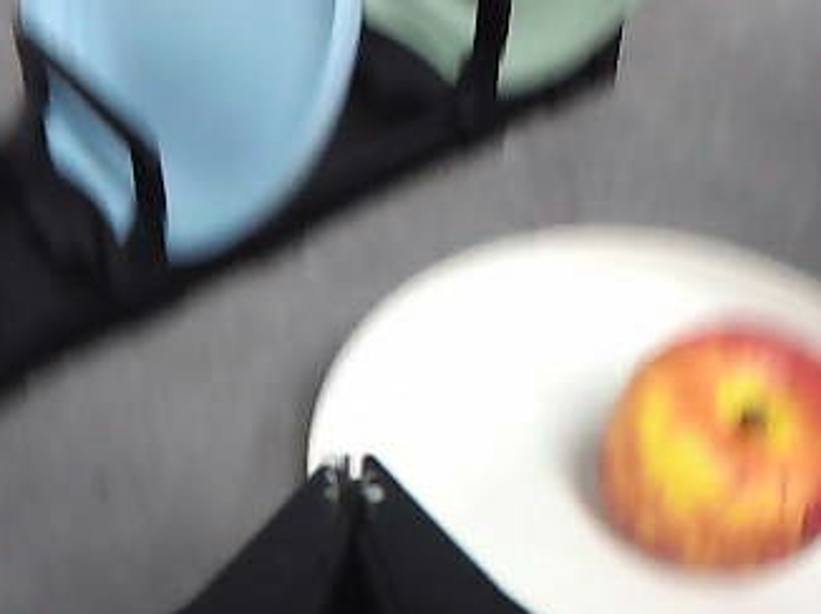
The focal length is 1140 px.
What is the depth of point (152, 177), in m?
0.404
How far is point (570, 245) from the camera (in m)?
0.430
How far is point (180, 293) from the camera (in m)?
0.437
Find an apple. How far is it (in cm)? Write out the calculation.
Position in the image: (739, 439)
Edge pixels: (678, 561), (789, 338)
Span in pixels = √((789 - 678)² + (561 - 338)²) = 249 px
Real span ≈ 7.1 cm
Distance from the camera = focal length × real span / span in pixels = 1140 × 7.1 / 249 = 32.5 cm
